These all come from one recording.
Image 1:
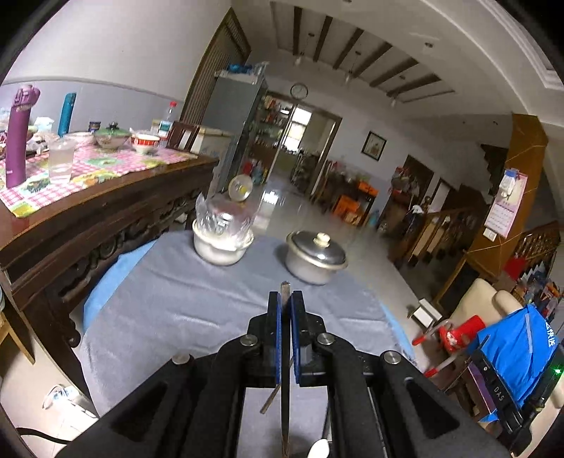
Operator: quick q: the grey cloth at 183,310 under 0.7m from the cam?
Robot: yes
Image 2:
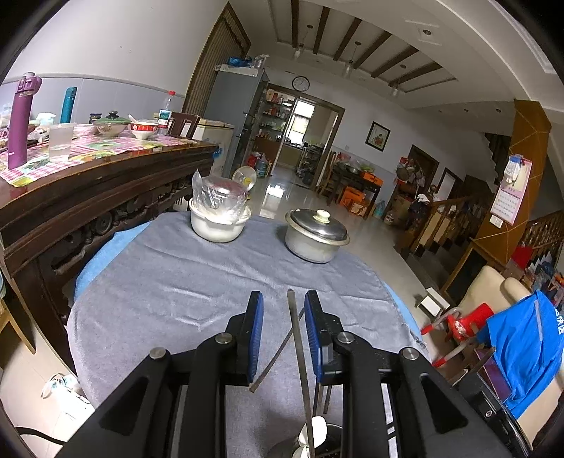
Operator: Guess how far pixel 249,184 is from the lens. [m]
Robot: 2.74m
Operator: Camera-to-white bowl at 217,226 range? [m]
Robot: 0.55m
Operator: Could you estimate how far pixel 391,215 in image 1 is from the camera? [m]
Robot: 4.66m
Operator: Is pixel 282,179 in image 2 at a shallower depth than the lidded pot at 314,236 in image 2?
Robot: no
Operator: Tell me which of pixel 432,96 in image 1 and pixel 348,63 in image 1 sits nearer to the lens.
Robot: pixel 432,96 in image 1
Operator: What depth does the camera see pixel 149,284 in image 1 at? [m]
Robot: 0.42m
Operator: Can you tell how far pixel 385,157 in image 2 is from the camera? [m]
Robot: 4.31m
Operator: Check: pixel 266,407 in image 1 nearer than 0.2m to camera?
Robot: no
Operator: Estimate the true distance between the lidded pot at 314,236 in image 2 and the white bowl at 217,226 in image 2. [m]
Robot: 0.27m
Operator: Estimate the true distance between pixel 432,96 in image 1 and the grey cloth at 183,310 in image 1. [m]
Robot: 3.99m
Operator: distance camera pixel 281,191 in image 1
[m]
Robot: 4.47m
